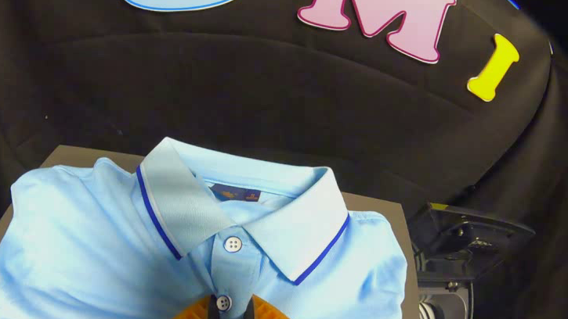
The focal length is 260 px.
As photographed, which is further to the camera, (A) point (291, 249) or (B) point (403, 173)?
(B) point (403, 173)

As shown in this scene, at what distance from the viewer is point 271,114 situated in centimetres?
67.5

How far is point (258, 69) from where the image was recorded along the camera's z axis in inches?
22.82

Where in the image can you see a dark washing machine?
[453,317]

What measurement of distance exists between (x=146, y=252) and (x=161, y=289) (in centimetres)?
3.1

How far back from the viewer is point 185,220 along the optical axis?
15.5 centimetres

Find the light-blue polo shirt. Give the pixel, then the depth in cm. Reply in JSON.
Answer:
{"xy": [81, 277], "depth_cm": 10.7}

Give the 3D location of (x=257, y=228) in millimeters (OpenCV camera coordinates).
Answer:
(-17, 51, 160)

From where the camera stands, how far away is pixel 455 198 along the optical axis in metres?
0.918

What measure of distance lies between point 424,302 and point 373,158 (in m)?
0.510

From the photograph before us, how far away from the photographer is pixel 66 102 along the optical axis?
53.9 cm

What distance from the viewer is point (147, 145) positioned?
2.354 feet

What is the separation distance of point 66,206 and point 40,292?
78mm

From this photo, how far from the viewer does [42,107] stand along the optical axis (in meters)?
0.523

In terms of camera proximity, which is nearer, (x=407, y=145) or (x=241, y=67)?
(x=241, y=67)

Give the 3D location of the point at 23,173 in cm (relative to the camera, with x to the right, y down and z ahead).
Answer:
(-88.2, -0.3, 54.1)

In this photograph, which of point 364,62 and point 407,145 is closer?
point 364,62

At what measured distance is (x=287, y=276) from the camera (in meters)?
0.145

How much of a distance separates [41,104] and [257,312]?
88.2cm
